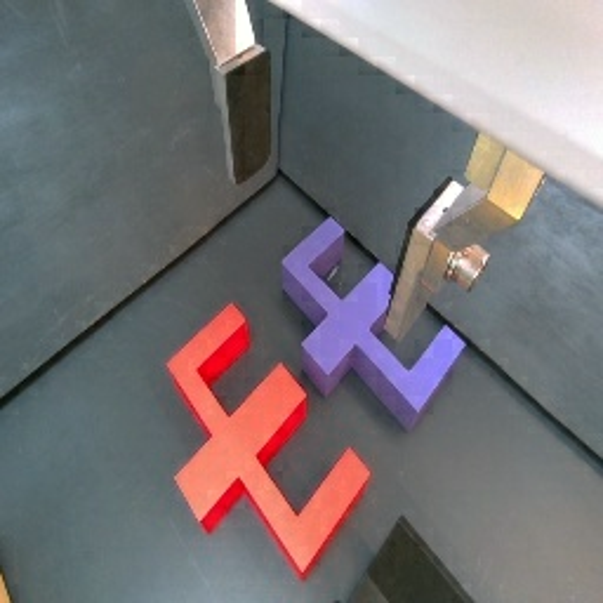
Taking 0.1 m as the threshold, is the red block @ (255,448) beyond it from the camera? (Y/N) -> Y
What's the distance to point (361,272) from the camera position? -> Somewhere near 0.380 m.
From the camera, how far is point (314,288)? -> 0.331 m, roughly.
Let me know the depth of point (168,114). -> That's 0.361 m.
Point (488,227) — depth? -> Depth: 0.100 m.
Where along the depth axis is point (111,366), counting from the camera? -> That's 0.328 m.
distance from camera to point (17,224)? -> Roughly 0.299 m.
